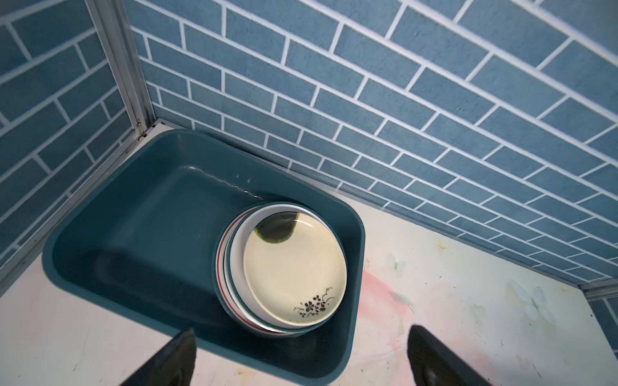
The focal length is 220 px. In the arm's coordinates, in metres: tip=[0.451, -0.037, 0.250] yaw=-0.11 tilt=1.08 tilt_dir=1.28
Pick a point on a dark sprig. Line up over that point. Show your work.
Dark sprig: at (312, 309)
Going straight down, the gripper lands at: (246, 354)
Offset right in the image ≈ 0.083 m
Offset up in the image ≈ 0.049 m
Image right, in the arm's axes = (cos(yaw), sin(yaw)) = (cos(-0.11), sin(-0.11)) = (0.994, -0.110)
Image up, in the arm's axes = (-sin(yaw), cos(yaw)) = (0.110, 0.994)
Move = offset right × image right + offset up × image up = 0.083 × (0.994, -0.110) + 0.049 × (0.110, 0.994) = (0.088, 0.040) m
New position = tip + move = (0.451, -0.037) + (0.088, 0.040) = (0.539, 0.003) m
Distance to move = √(0.088² + 0.040²) = 0.097 m
Lined up before the move (within 0.02 m)? 0.097 ≥ 0.02, so no
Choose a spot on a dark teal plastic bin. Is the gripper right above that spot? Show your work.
Dark teal plastic bin: at (134, 234)
Going straight down, the gripper lands at: (246, 354)
Offset right in the image ≈ -0.171 m
Offset up in the image ≈ 0.140 m
Image right, in the arm's axes = (cos(yaw), sin(yaw)) = (cos(-0.11), sin(-0.11)) = (0.994, -0.110)
Image up, in the arm's axes = (-sin(yaw), cos(yaw)) = (0.110, 0.994)
Move = offset right × image right + offset up × image up = -0.171 × (0.994, -0.110) + 0.140 × (0.110, 0.994) = (-0.155, 0.158) m
New position = tip + move = (0.451, -0.037) + (-0.155, 0.158) = (0.296, 0.121) m
Distance to move = √((-0.155)² + 0.158²) = 0.221 m
Lined up (within 0.02 m)? 0.221 ≥ 0.02, so no
